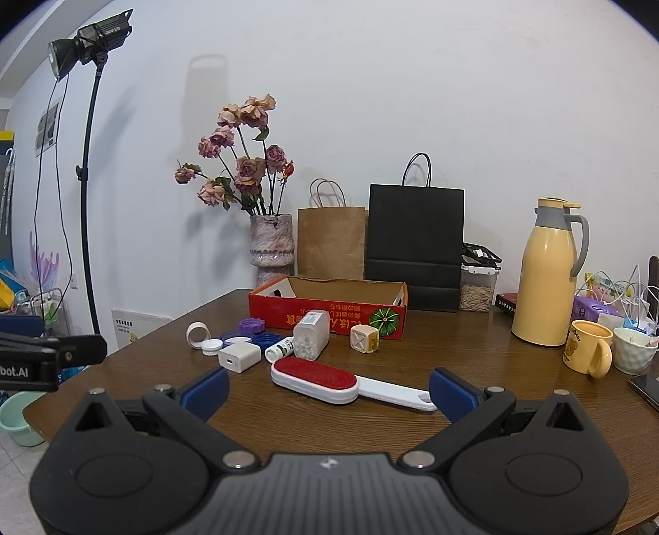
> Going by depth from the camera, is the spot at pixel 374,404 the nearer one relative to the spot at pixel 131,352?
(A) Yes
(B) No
(A) Yes
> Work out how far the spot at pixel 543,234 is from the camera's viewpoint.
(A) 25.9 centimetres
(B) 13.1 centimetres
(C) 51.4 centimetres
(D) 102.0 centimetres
(C) 51.4 centimetres
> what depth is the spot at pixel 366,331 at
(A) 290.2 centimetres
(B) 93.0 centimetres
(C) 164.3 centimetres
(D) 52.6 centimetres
(D) 52.6 centimetres
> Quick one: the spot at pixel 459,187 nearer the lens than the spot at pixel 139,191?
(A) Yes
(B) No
(A) Yes
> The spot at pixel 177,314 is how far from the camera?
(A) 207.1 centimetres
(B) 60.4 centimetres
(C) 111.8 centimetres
(C) 111.8 centimetres
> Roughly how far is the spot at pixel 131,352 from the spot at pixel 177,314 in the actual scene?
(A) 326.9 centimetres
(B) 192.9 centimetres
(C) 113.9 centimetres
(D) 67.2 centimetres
(D) 67.2 centimetres
